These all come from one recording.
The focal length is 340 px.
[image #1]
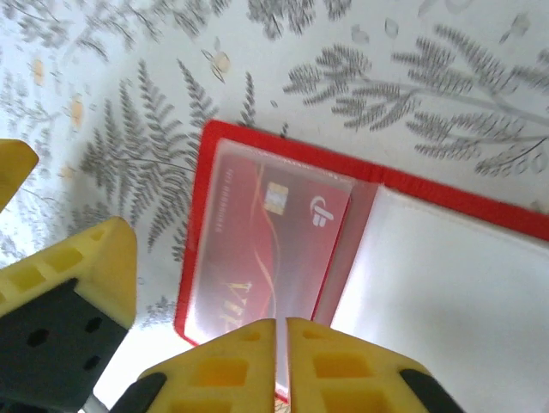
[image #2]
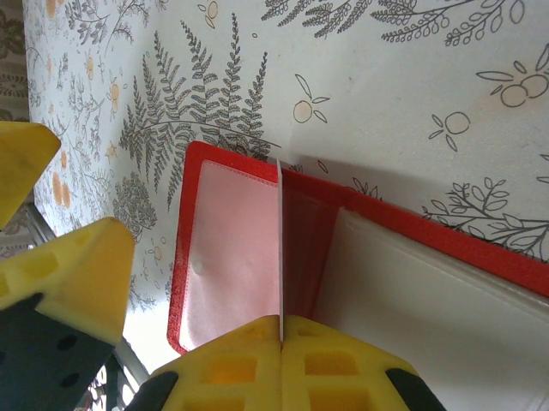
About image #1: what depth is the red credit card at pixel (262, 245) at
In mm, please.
131 mm
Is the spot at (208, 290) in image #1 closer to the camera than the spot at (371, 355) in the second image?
No
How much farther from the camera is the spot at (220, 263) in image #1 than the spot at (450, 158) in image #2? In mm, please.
57 mm
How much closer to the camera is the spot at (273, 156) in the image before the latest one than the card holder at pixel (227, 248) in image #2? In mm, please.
24 mm
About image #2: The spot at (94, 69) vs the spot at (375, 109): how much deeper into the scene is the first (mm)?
166 mm
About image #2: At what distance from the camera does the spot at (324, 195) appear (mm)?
111 mm
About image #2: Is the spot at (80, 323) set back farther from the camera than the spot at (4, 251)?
No
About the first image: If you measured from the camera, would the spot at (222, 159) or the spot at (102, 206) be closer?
The spot at (222, 159)
